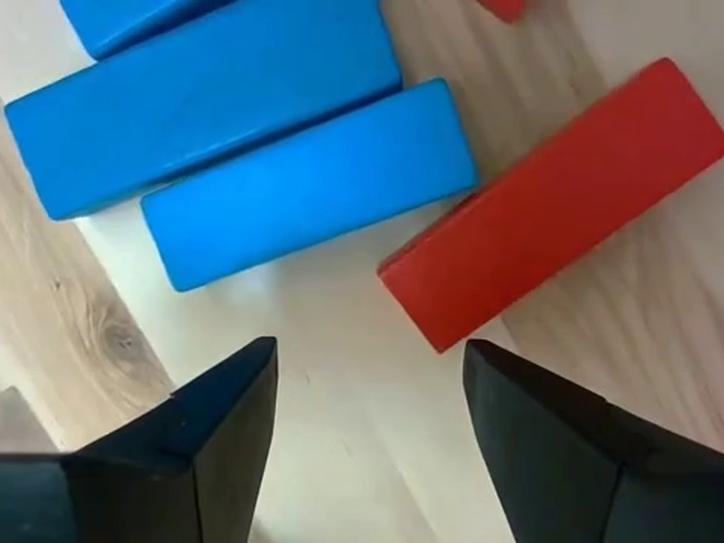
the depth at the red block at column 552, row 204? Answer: ~10.6 cm
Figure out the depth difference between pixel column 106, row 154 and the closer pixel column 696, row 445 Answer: ~4.4 cm
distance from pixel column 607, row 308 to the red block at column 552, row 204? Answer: ~3.7 cm
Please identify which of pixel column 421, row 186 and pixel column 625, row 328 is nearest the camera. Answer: pixel column 421, row 186
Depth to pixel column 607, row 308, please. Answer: ~12.5 cm
